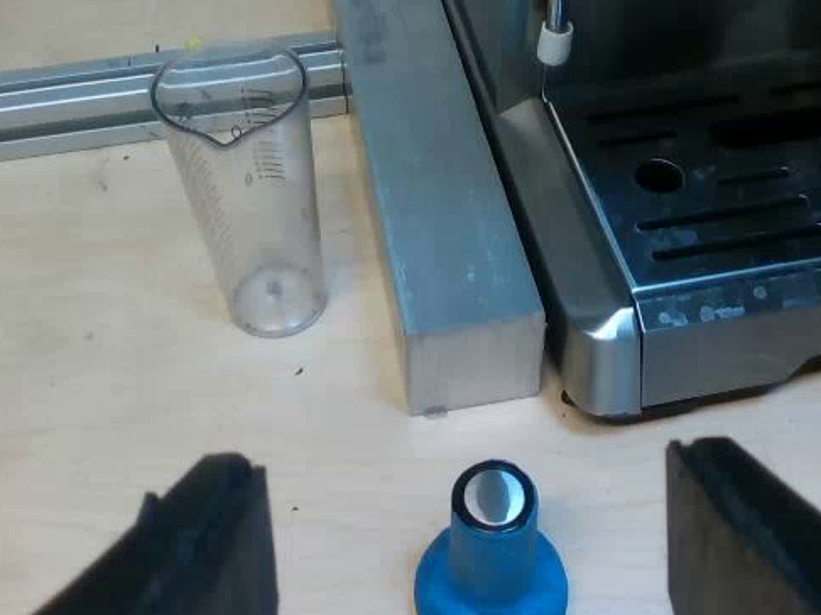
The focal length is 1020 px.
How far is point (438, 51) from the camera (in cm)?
45.6
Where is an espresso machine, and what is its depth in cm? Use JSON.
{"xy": [739, 185], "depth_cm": 39.2}
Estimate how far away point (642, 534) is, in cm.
35.9
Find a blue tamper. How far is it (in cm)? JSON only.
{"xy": [490, 570], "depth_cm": 30.0}
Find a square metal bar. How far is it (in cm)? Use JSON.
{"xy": [434, 185], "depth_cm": 40.2}
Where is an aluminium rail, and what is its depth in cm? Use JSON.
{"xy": [46, 108], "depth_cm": 47.1}
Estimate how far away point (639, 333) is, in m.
0.35
